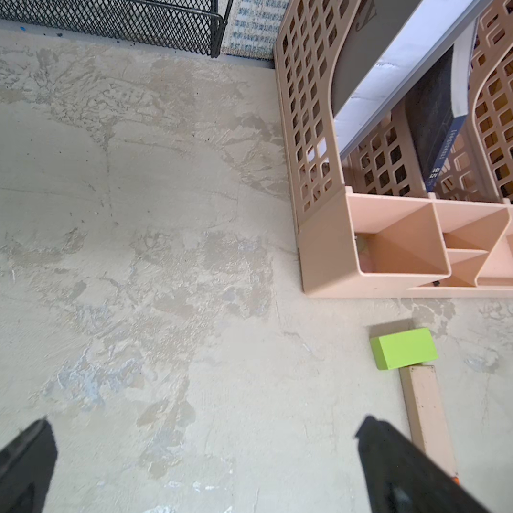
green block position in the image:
[403, 348]
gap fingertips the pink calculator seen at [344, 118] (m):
not found
